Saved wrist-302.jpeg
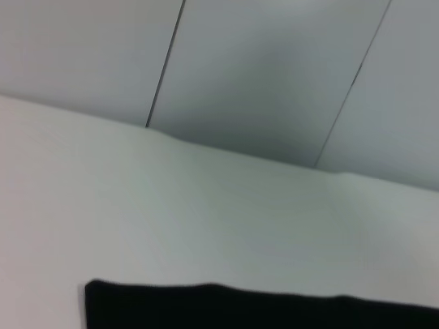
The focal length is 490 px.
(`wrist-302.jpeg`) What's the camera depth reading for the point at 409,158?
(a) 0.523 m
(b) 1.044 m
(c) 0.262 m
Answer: (b) 1.044 m
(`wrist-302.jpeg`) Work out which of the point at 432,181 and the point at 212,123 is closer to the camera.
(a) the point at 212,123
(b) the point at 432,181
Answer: (a) the point at 212,123
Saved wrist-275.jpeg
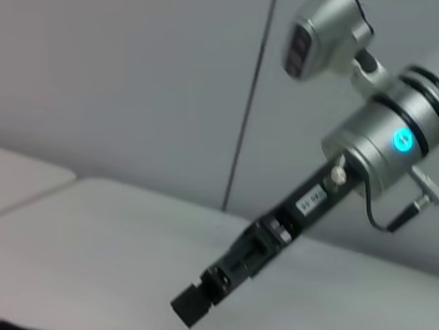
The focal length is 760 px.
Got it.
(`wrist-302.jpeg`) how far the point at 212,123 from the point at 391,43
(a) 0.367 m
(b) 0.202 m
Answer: (a) 0.367 m
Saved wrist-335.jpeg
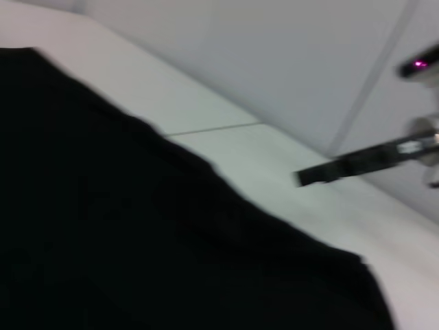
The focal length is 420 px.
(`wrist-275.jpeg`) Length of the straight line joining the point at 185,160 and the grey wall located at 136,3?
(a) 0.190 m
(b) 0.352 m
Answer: (a) 0.190 m
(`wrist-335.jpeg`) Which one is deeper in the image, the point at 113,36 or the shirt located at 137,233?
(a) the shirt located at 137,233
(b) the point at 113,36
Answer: (b) the point at 113,36
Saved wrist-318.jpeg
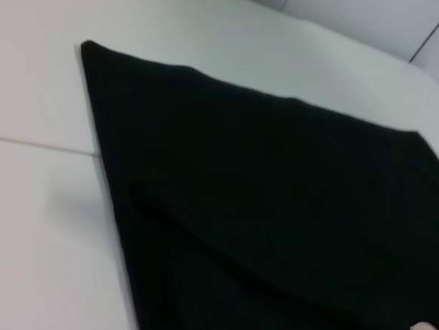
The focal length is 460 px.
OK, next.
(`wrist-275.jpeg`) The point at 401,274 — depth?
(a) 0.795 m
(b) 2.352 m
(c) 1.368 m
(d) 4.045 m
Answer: (a) 0.795 m
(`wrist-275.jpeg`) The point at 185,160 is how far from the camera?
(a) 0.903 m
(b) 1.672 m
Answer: (a) 0.903 m
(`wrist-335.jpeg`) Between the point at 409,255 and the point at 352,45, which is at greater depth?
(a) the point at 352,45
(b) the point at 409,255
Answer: (a) the point at 352,45
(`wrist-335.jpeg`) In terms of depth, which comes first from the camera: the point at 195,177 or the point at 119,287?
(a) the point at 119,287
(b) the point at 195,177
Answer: (a) the point at 119,287
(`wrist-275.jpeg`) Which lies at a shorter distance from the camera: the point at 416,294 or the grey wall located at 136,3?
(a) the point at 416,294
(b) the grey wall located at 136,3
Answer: (a) the point at 416,294
